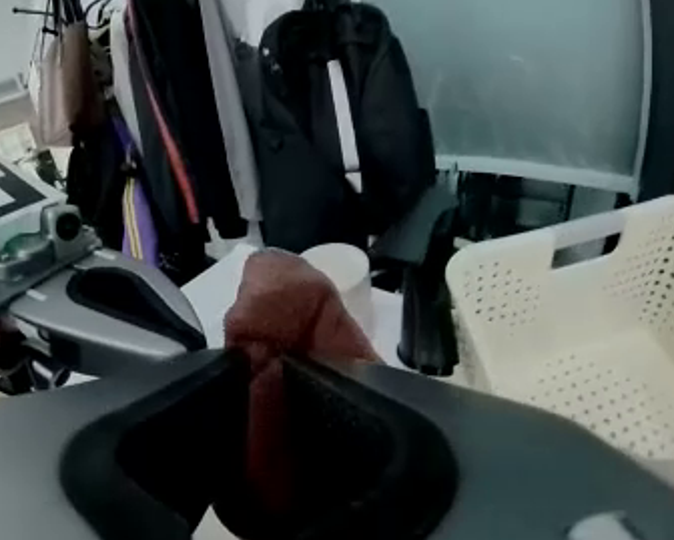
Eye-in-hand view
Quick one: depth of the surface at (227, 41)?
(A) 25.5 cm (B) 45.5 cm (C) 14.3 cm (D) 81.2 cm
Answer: (B)
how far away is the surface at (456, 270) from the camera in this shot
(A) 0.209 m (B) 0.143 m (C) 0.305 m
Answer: (A)
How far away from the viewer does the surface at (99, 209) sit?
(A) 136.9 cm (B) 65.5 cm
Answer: (B)
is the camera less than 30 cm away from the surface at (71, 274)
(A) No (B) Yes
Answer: (B)
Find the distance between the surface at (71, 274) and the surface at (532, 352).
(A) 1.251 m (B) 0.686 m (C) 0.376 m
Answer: (C)
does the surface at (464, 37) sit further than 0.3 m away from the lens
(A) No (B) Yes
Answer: (B)
